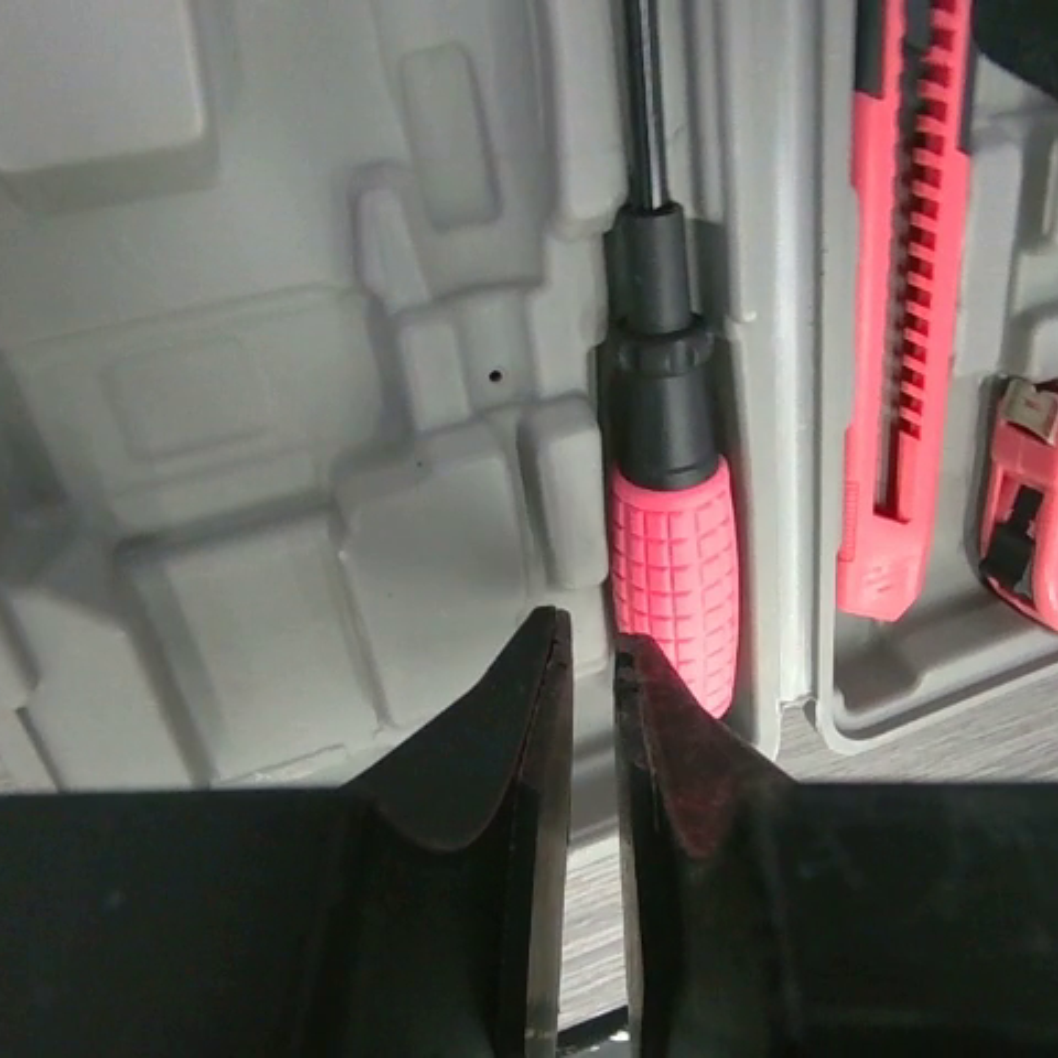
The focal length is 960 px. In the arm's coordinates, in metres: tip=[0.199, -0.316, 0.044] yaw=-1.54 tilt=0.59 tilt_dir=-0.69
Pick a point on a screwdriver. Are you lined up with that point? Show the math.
Screwdriver: pixel (668, 483)
Where the gripper would land: (552, 604)
Offset right in the image ~ 0.019 m
Offset up in the image ~ 0.021 m
Image right, in the arm's axes = (cos(yaw), sin(yaw)) = (cos(-1.54), sin(-1.54)) = (0.031, -1.000)
Image up, in the arm's axes = (-sin(yaw), cos(yaw)) = (1.000, 0.031)
Move = offset right * image right + offset up * image up = 0.019 * (0.031, -1.000) + 0.021 * (1.000, 0.031) = (0.022, -0.018) m
New position = tip + move = (0.199, -0.316) + (0.022, -0.018) = (0.221, -0.334) m
Distance to move = sqrt(0.022**2 + (-0.018)**2) = 0.028 m
Lined up (within 0.02 m)? 0.028 >= 0.02, so no
